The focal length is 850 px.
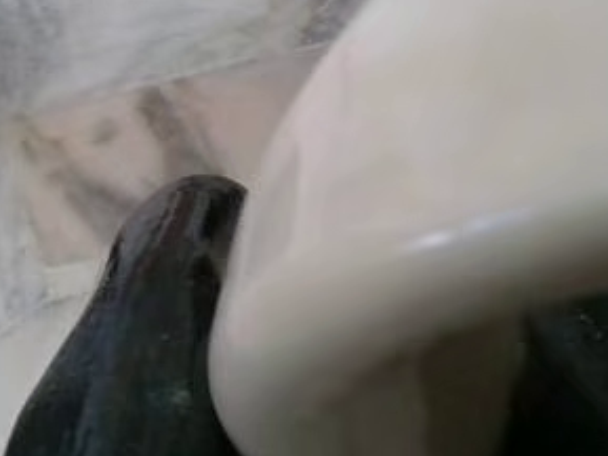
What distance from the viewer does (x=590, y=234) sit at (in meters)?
0.058

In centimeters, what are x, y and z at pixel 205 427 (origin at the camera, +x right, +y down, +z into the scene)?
(-0.8, 1.6, 6.6)

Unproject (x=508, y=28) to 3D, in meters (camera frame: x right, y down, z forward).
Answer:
(0.016, -0.016, 0.068)

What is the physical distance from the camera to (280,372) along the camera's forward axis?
2.64 inches

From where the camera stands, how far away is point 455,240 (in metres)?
0.063

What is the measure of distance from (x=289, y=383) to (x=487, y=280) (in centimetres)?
1.7

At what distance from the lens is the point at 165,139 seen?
1.148 meters

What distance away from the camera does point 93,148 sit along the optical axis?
45.58 inches

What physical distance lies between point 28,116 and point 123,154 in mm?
189

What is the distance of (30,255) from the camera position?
3.445 feet

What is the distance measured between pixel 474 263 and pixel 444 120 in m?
0.013

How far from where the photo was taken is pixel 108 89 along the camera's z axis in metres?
1.235

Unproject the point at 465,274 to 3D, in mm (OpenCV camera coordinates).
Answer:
(12, 3, 63)

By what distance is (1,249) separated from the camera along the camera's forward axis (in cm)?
106.3

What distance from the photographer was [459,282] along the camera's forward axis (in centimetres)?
6.3
